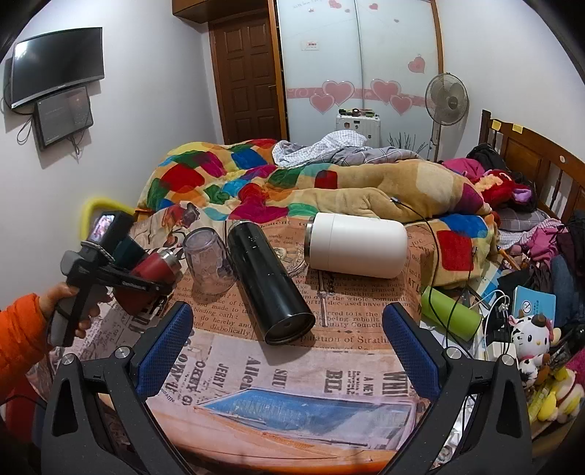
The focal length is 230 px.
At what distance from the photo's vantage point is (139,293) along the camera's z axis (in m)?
0.286

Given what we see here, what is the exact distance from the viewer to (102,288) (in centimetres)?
21.4

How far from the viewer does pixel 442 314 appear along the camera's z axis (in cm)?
37.8

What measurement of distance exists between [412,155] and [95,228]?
0.946 metres

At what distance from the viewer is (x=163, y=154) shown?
1740 millimetres

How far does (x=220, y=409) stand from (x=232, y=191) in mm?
748

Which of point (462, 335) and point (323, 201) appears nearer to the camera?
point (462, 335)

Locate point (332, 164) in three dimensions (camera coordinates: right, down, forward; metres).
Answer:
(0.171, -0.281, 0.775)

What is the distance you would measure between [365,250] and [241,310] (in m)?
0.189

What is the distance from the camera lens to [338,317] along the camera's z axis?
11.08 inches

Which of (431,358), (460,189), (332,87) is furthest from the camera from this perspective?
(332,87)

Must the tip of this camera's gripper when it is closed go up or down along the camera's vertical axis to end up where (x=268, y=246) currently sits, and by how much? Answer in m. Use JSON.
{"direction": "up", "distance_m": 0.030}

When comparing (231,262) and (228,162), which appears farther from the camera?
(228,162)

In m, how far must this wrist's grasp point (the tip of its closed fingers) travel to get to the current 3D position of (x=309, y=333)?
0.164

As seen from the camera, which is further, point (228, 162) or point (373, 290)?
point (228, 162)

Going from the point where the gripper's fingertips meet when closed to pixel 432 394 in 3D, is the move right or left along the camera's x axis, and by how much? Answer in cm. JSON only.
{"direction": "right", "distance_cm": 5.5}

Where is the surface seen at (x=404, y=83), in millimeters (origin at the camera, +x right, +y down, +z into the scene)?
(1077, -1437, 1463)

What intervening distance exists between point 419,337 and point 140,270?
0.375 m

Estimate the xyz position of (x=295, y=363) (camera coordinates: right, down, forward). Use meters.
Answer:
(0.012, 0.143, 0.240)

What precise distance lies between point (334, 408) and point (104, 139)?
1763 mm

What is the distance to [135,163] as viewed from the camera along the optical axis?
1400 millimetres

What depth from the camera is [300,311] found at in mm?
232

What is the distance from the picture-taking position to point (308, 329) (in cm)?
25.8

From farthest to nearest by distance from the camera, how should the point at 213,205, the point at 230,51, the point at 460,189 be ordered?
the point at 230,51 > the point at 213,205 > the point at 460,189

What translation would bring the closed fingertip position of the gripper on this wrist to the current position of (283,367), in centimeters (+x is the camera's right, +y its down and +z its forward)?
(-0.3, 11.1, 10.8)

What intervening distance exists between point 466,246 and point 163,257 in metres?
0.685

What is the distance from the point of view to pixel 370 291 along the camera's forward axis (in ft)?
1.001
